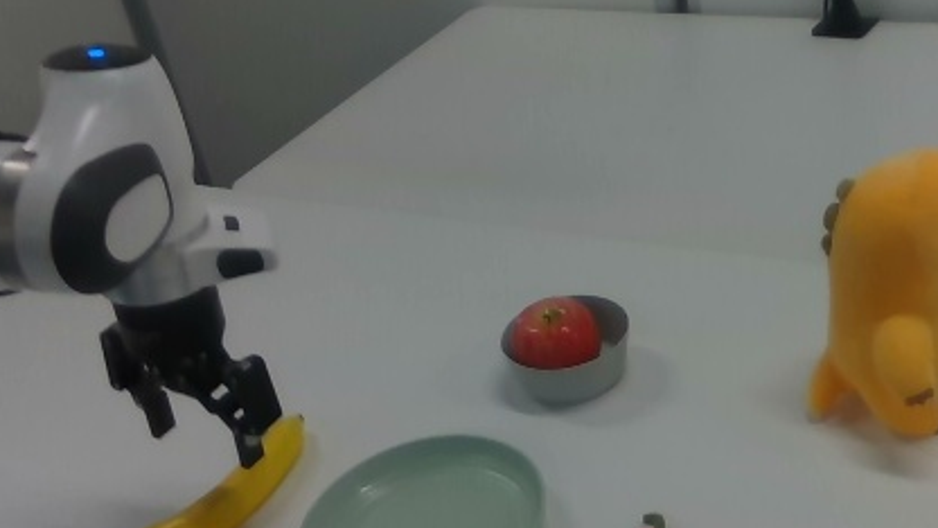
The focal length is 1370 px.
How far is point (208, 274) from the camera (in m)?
1.00
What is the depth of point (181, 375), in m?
1.05
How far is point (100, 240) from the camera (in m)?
0.86
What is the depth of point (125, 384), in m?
1.11
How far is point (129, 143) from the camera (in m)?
0.91
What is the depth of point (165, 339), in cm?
101.6
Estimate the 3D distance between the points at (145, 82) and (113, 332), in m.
0.25
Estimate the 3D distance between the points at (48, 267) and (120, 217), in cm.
5.3
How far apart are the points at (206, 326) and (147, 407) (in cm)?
12.8
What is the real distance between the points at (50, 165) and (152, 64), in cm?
10.9
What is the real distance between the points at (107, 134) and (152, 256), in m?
0.11
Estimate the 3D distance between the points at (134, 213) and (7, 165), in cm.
8.0
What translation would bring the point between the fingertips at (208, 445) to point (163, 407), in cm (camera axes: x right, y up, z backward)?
-3.9, 3.1, -0.5
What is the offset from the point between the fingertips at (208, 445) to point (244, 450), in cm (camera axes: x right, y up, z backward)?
4.0, 0.0, 3.5
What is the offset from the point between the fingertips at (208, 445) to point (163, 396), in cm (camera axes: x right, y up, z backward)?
-3.8, 4.1, -0.2
